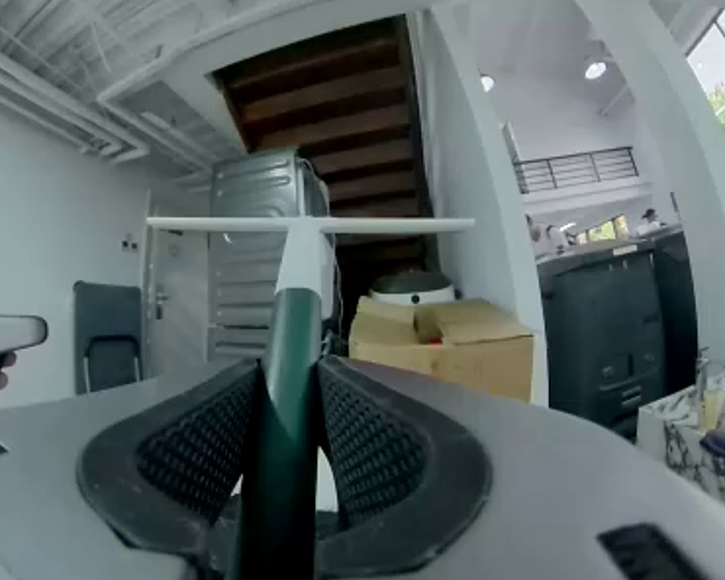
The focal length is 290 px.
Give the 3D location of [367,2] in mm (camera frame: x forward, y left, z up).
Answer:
(1040, -96, 1383)

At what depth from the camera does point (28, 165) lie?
1.113 meters

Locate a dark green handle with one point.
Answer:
[271, 494]

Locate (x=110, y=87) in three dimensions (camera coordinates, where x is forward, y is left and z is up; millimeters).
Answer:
(1086, 1494, 1151)

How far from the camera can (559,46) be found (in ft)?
10.737

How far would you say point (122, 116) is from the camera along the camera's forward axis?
1329 mm

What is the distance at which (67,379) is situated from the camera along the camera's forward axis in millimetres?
1493

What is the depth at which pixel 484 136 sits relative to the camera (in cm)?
110.0

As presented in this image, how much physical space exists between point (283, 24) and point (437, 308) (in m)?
1.587

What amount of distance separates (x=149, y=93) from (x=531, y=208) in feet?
20.546

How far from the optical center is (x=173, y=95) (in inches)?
62.85

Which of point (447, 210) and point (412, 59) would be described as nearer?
point (412, 59)

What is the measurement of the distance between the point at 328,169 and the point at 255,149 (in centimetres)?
58.1

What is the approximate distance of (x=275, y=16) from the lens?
3.333 ft

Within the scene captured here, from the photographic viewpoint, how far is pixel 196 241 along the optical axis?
2.937 m

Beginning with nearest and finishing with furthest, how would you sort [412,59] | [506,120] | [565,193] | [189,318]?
[412,59] < [189,318] < [506,120] < [565,193]

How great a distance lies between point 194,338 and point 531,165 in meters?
6.577

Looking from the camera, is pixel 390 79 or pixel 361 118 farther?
pixel 361 118
